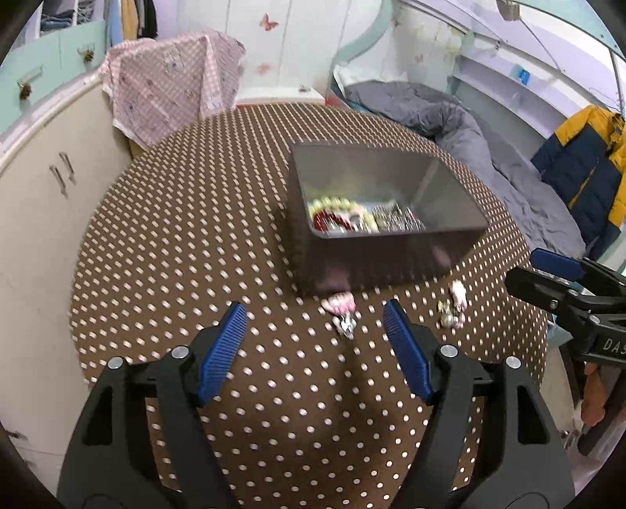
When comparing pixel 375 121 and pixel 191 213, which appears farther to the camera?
pixel 375 121

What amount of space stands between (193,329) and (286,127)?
11.69 inches

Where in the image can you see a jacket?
(587, 168)

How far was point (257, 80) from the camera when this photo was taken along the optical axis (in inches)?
53.88

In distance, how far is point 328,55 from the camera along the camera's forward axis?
133.4 cm

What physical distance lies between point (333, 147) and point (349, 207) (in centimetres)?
6.3

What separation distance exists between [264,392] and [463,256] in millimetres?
179

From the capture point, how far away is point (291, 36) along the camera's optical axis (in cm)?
117.2

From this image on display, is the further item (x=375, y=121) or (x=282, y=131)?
(x=375, y=121)

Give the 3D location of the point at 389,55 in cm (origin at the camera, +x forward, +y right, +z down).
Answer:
(137.4, 57.3, -142.4)

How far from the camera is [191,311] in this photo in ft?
0.469

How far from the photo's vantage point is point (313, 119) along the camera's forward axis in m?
0.356

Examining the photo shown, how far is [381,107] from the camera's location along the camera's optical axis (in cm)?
118.2

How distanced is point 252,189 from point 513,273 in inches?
8.94

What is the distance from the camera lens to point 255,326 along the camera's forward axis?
14.6 centimetres

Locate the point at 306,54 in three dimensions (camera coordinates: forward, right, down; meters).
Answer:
(1.302, -0.058, -1.297)

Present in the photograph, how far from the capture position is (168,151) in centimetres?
25.3

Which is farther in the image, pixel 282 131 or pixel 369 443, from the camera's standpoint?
pixel 282 131
